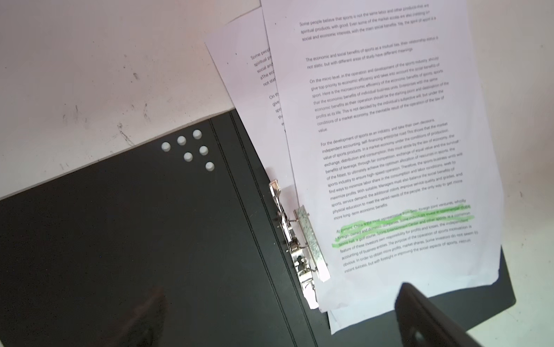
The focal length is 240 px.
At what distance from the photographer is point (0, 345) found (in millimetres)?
211

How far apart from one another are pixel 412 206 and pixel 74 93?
340 mm

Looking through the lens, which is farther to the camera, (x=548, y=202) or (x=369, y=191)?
(x=548, y=202)

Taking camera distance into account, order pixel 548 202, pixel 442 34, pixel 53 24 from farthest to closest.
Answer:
pixel 548 202
pixel 442 34
pixel 53 24

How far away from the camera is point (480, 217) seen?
0.863ft

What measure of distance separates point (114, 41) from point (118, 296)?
0.704 feet

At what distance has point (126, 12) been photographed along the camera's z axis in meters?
0.204

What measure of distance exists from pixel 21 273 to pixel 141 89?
0.600ft

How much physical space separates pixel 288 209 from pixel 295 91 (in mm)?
108

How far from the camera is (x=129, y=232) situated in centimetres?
21.6

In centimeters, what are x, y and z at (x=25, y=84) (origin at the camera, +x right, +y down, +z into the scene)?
(-21.4, -7.1, 19.8)

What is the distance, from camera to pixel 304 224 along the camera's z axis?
21.7 cm

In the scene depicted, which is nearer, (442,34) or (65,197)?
(65,197)

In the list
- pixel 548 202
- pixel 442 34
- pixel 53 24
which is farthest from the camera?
pixel 548 202

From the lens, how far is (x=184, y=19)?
21.0 cm

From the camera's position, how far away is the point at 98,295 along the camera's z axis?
0.712 feet

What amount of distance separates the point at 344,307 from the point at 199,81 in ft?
0.838

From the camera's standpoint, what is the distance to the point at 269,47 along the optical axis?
0.221 metres

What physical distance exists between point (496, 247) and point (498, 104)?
150 mm

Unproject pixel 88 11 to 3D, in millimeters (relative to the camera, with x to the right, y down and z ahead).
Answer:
(-163, -131, 200)

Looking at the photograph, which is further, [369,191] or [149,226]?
[369,191]

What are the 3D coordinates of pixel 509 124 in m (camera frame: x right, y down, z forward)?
(0.261, -0.052, 0.262)

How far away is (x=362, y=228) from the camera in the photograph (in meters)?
0.246
